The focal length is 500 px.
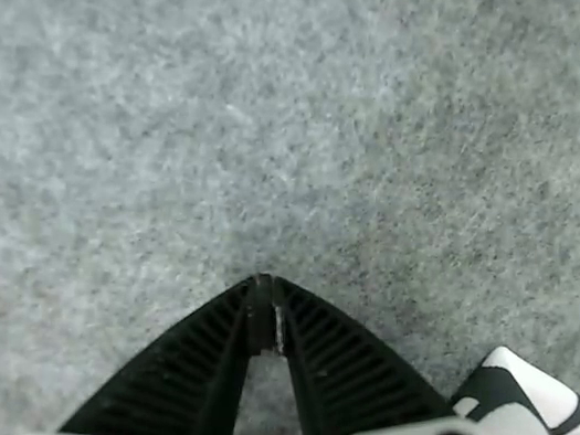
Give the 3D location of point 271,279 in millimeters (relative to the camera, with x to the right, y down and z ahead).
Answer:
(-4, 15, 120)

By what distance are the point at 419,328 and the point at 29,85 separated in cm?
10.6

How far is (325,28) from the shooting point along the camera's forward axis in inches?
4.25

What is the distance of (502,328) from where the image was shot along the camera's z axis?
0.136 meters

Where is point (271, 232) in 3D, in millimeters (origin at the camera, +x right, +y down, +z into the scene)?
(-4, 3, 117)

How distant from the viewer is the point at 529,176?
12.7 centimetres

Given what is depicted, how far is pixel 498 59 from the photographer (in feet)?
0.384

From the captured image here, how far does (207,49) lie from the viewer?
0.105m

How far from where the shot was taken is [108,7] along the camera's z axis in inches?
3.96

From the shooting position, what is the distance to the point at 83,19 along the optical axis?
100mm

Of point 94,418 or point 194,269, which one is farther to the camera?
point 194,269

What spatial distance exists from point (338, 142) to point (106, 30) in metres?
0.054

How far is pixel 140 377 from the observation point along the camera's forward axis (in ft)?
0.306

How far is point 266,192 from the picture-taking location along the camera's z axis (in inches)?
4.50

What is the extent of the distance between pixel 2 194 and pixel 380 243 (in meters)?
0.085

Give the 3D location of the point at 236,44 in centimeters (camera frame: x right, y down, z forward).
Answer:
(-1.1, -3.7, 10.6)

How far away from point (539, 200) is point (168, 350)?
0.320 ft

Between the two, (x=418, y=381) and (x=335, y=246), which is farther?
(x=335, y=246)

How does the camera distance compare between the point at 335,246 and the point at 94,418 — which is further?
the point at 335,246

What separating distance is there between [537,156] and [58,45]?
0.113 meters
